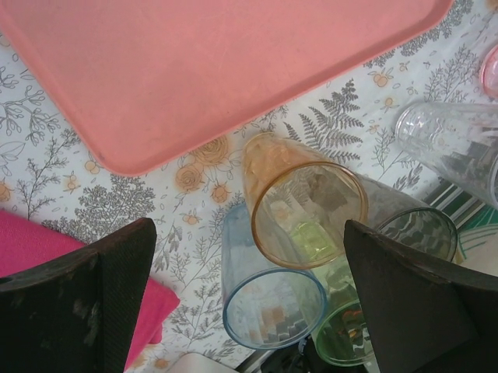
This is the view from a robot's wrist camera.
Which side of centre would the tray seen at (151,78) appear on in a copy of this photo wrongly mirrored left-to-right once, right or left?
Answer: Right
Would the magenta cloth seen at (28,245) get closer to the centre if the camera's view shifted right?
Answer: No
